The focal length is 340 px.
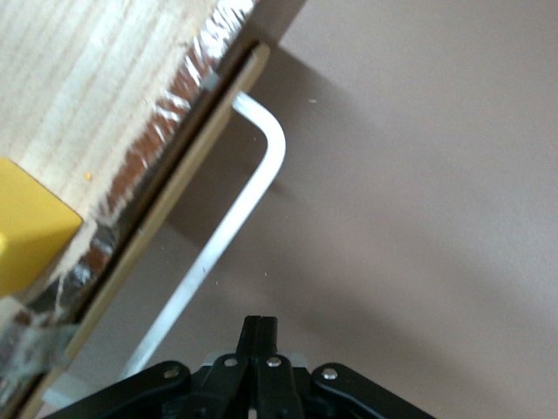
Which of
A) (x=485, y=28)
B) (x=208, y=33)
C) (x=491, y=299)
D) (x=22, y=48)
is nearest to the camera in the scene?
(x=208, y=33)

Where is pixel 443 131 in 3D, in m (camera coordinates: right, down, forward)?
(0.132, -0.067, 0.275)

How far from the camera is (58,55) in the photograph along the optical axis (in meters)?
0.16

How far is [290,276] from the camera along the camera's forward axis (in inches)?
11.70

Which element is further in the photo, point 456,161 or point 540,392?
point 540,392

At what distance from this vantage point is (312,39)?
0.27m

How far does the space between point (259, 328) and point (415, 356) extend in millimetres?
222

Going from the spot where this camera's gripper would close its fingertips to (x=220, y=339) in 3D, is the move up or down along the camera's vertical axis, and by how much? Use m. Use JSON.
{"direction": "down", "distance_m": 0.053}

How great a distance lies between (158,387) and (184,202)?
0.658 ft

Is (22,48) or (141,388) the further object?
(22,48)

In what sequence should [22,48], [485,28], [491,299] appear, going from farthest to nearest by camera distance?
[491,299]
[485,28]
[22,48]

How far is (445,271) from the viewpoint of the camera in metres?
0.29

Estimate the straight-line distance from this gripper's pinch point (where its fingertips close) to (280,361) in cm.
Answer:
4.8

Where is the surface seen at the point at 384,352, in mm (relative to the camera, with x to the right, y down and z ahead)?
(93, 126, 306)

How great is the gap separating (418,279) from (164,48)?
0.852 feet

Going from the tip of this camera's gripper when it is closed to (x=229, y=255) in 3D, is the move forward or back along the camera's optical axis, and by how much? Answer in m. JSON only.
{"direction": "forward", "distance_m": 0.131}

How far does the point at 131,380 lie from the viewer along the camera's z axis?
10.8cm

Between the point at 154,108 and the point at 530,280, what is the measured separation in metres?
0.33

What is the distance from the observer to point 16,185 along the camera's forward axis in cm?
15.6

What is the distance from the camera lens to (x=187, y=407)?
3.54 inches

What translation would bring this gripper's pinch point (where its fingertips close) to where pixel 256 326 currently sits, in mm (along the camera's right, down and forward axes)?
(-1, -13, -17)

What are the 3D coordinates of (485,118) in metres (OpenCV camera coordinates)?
(0.166, -0.077, 0.273)

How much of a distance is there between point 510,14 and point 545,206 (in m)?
0.16

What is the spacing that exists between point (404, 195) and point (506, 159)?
88 mm

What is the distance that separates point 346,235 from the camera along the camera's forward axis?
11.42 inches

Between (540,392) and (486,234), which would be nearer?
(486,234)

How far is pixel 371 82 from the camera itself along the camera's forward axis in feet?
0.89
